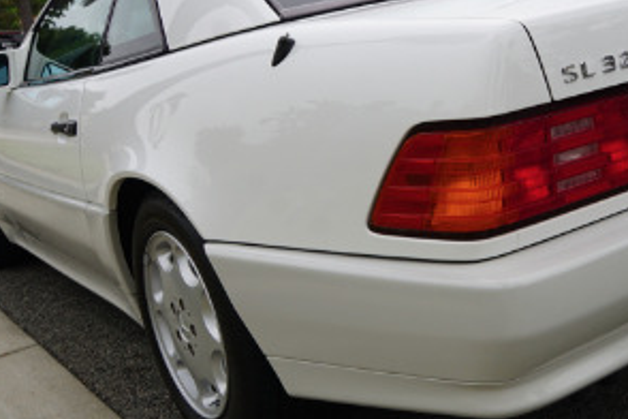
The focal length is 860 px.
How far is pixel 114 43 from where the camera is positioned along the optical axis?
2678 mm

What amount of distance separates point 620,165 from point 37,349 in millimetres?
2404

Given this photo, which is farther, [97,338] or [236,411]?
[97,338]

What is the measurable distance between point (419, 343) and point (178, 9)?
117 centimetres

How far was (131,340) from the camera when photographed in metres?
3.28

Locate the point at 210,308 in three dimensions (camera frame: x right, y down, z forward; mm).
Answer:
(-244, 238, 2175)

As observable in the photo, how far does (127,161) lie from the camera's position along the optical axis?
2.31 m

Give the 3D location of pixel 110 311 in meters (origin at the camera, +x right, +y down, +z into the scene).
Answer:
(-0.80, 0.40, 3.66)

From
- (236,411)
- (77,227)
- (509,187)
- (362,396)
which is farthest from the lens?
(77,227)

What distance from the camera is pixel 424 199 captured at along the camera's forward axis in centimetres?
156

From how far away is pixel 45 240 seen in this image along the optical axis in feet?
10.9

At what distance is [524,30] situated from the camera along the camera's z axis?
1484mm

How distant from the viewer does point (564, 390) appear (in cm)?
159

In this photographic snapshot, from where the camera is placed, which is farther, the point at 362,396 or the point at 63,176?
the point at 63,176

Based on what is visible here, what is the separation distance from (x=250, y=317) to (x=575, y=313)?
2.39 ft

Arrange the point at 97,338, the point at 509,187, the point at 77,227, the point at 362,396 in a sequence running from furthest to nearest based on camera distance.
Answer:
1. the point at 97,338
2. the point at 77,227
3. the point at 362,396
4. the point at 509,187

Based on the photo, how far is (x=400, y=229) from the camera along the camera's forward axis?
1.59 meters

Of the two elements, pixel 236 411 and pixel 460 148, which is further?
pixel 236 411

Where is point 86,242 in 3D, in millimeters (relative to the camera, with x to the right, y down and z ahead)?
(-682, 96, 2775)

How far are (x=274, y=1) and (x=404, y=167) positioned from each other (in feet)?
2.25

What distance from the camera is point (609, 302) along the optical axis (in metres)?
1.56

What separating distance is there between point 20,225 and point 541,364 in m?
2.58

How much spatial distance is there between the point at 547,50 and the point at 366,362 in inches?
28.0
